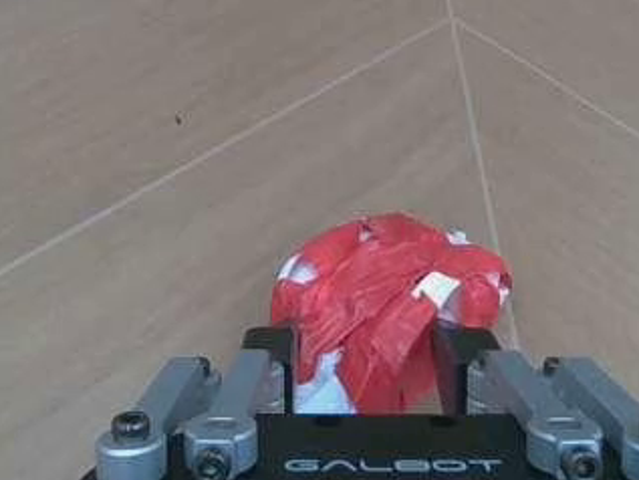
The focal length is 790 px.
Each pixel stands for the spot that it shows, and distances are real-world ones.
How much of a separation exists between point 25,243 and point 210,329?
0.236 feet

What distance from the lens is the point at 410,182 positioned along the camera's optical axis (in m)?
0.310

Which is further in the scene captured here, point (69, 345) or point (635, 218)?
point (635, 218)

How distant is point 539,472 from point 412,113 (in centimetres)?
22.3

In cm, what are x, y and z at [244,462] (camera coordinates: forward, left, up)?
(13.3, 1.2, -3.6)

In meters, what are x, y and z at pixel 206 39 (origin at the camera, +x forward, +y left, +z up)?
(0.351, 0.051, 0.091)

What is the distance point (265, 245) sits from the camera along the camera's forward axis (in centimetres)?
28.2

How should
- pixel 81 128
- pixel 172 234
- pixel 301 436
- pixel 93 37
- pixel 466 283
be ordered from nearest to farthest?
pixel 301 436 → pixel 466 283 → pixel 172 234 → pixel 81 128 → pixel 93 37

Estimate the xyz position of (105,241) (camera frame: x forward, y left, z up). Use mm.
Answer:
(276, 74, 0)

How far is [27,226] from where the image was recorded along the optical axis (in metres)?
0.275

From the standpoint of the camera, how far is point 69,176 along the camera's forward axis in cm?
29.1

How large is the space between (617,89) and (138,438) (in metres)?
0.305

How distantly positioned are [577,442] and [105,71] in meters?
0.261

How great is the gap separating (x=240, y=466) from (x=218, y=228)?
0.524ft

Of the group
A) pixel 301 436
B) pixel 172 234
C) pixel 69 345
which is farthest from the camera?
pixel 172 234

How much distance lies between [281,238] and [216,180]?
0.036 meters

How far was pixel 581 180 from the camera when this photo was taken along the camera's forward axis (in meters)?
0.322

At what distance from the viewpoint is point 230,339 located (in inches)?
10.13

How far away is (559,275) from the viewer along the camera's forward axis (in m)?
0.290

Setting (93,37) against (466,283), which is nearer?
(466,283)

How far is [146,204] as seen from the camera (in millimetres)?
288

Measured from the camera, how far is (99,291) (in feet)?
0.863
